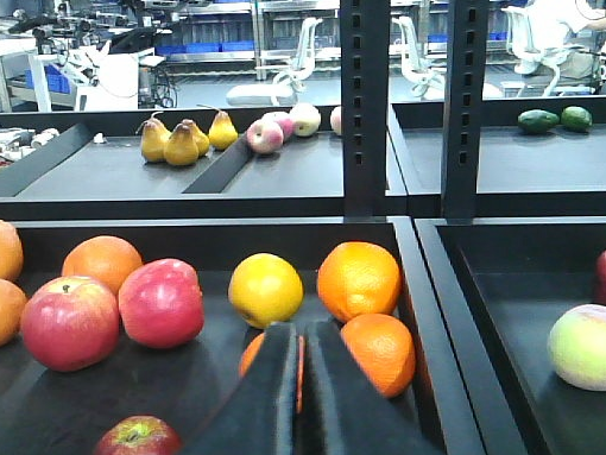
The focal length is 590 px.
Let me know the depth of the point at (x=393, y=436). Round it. The point at (x=393, y=436) lies at roughly 8 cm from the camera.
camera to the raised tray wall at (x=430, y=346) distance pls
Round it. In camera coordinates, the raised tray wall at (x=430, y=346) has a depth of 50 cm.
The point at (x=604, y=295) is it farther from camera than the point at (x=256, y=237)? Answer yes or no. no
